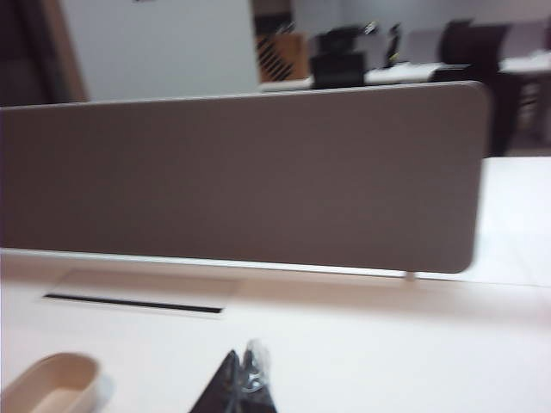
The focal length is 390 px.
[request] is the surface at x=201, y=26 behind the surface at x=87, y=398 depth-wise
[reply] yes
[request] is the surface at x=38, y=160 behind the surface at x=157, y=82 depth-wise
[reply] no
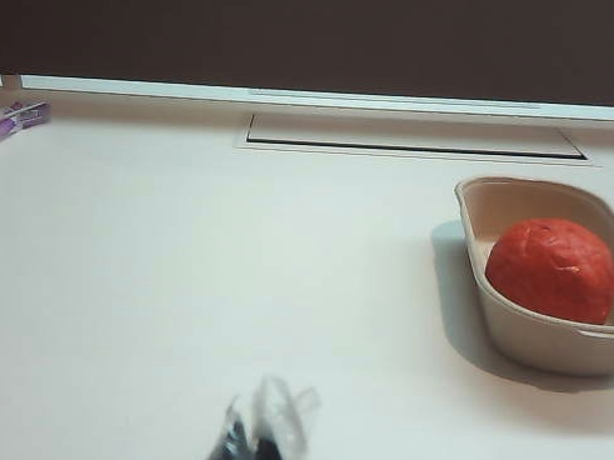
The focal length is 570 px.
[request] is the surface at x=6, y=85 behind the surface at x=223, y=228 depth-wise
[reply] yes
[request] is the surface at x=236, y=115 behind the surface at x=487, y=444 depth-wise
[reply] yes
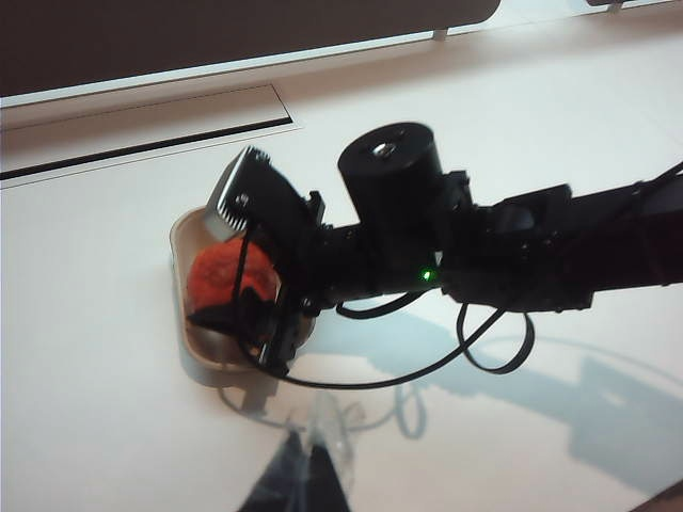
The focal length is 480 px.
[request] is the surface at x=376, y=64 behind the surface at x=433, y=446 depth-wise
[reply] yes
[request] is the surface at x=25, y=385 behind the surface at x=522, y=84 depth-wise
[reply] no
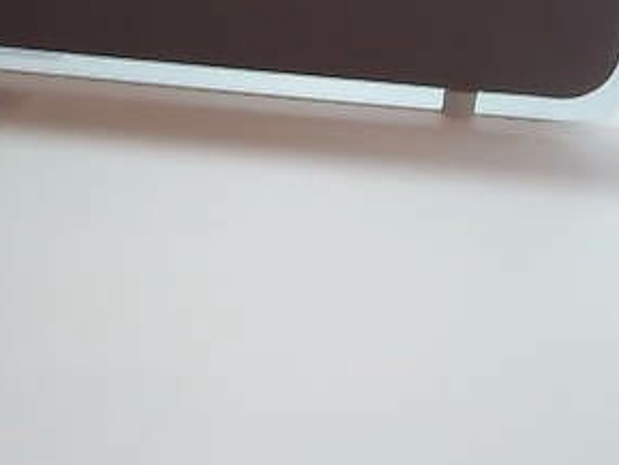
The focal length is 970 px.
[request] is the surface at x=82, y=268 behind the surface at x=433, y=399 depth-wise
[reply] yes
